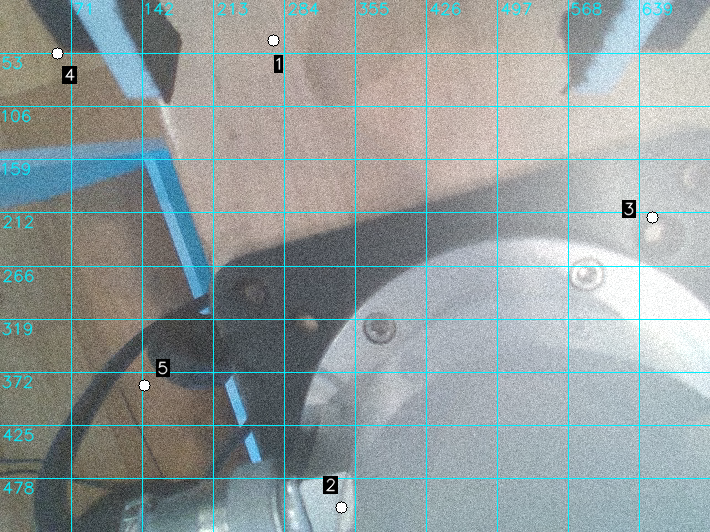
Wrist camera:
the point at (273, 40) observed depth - 7.2 in
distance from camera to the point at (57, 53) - 39.3 in
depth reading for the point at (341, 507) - 4.0 in
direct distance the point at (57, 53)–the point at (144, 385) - 21.0 in
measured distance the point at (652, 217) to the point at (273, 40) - 4.4 in
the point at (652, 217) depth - 7.0 in
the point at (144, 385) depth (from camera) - 44.6 in
